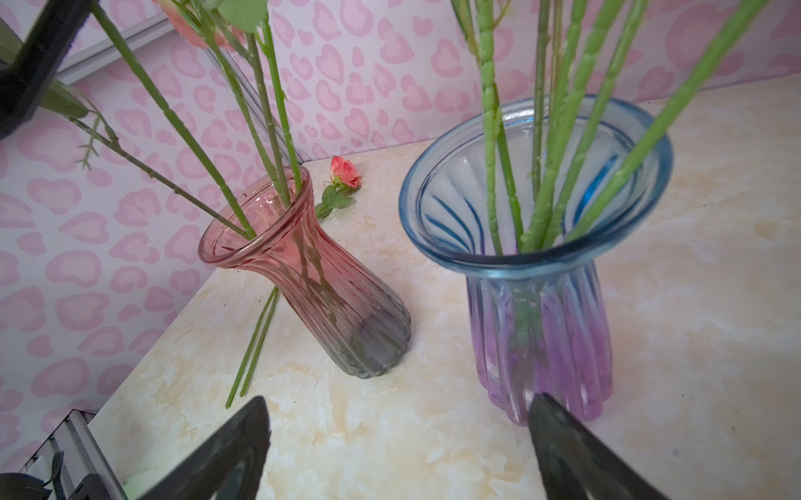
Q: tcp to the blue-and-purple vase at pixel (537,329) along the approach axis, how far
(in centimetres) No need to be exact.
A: 5 centimetres
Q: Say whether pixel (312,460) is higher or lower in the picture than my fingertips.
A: lower
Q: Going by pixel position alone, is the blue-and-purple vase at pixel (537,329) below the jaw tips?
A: no
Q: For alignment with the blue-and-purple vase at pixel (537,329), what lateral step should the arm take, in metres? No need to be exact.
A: right 0.07 metres
